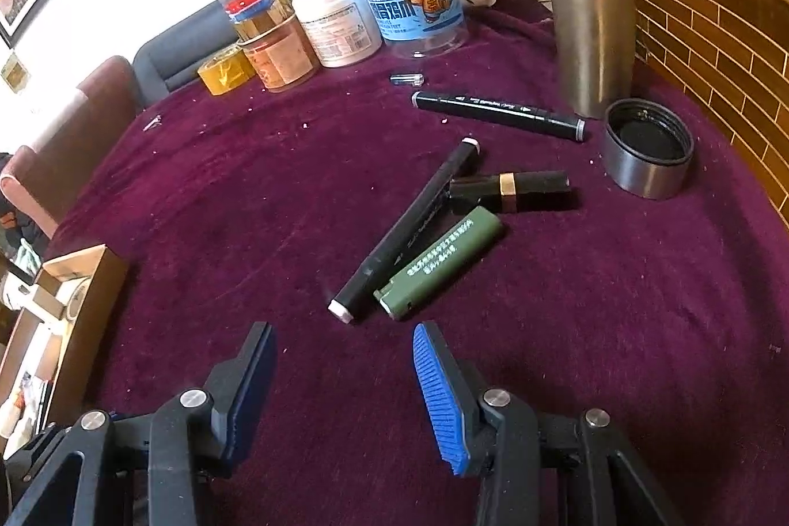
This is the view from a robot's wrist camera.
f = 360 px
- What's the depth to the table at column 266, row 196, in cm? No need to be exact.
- 30 centimeters
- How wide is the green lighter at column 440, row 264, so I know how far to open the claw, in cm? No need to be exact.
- 2 centimeters
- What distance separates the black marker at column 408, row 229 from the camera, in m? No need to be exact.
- 0.20 meters
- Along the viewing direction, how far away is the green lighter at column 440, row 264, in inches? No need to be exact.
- 7 inches
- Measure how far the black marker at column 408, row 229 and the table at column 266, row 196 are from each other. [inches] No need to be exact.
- 6 inches
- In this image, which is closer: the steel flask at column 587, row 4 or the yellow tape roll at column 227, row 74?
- The steel flask
